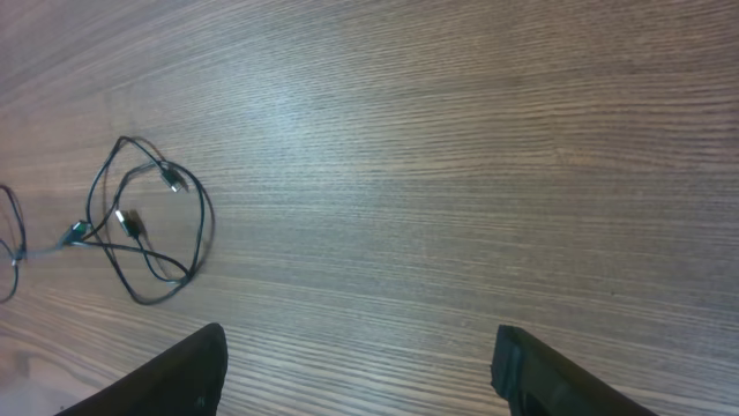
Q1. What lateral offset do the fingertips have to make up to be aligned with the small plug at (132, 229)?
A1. left 23.9 centimetres

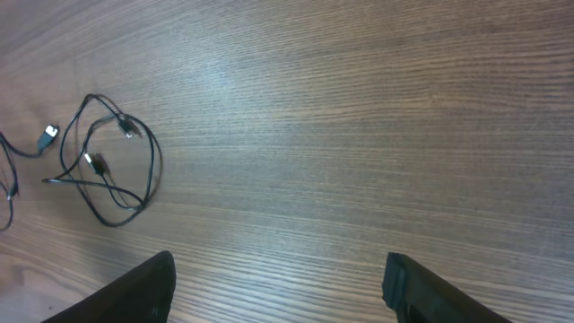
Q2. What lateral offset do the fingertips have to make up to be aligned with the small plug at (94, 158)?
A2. left 25.1 centimetres

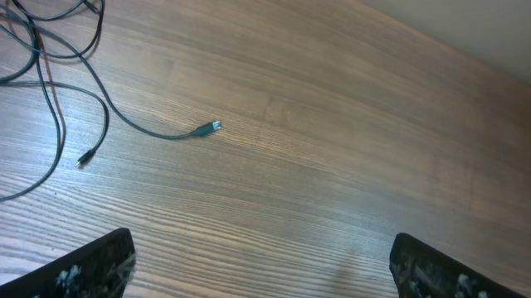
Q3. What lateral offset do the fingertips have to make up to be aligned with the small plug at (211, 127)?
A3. left 8.4 centimetres

